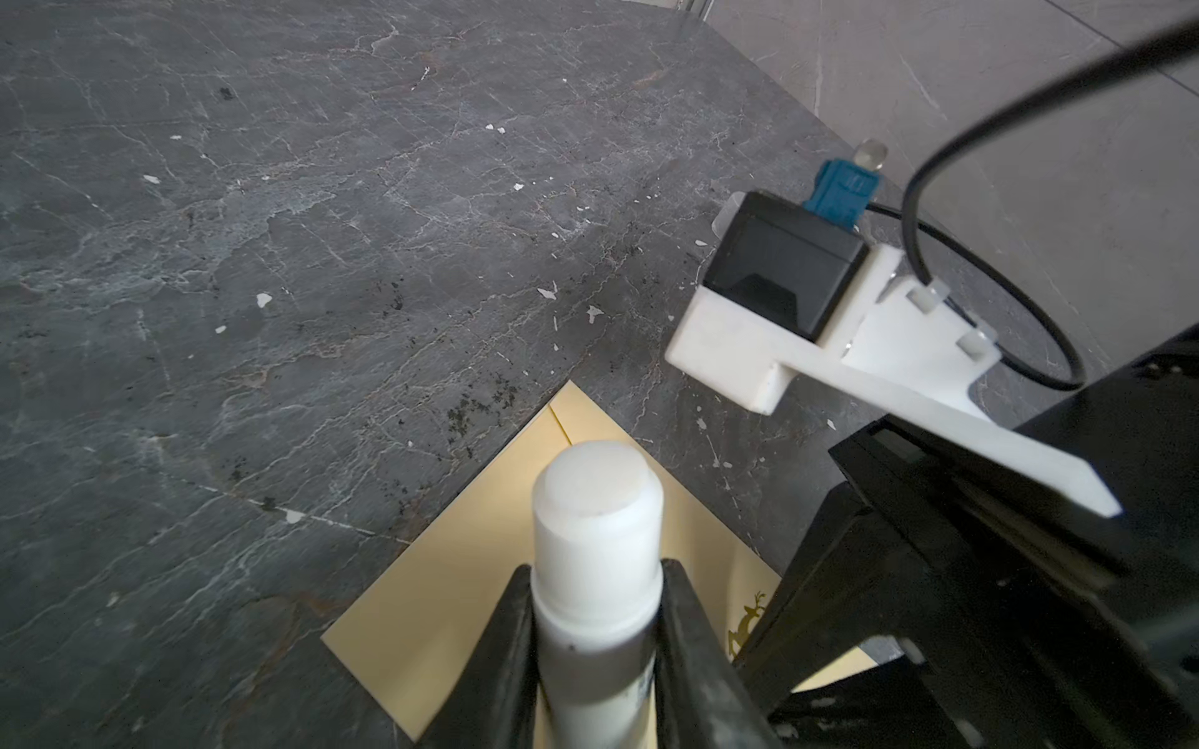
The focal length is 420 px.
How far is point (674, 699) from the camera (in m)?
0.07
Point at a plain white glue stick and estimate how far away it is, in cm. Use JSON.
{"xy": [597, 492], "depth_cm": 6.9}
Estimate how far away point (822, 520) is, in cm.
12.8
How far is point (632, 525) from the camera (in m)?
0.07
